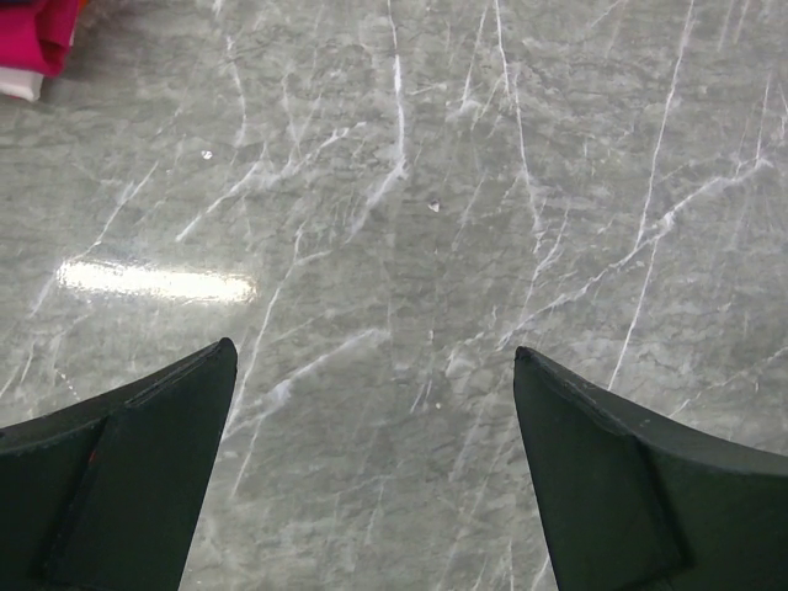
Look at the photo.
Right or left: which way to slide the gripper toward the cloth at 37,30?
Left
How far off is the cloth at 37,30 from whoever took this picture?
About 0.274 m
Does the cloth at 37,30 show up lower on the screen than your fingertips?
No
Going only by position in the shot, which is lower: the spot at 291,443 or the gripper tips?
The spot at 291,443
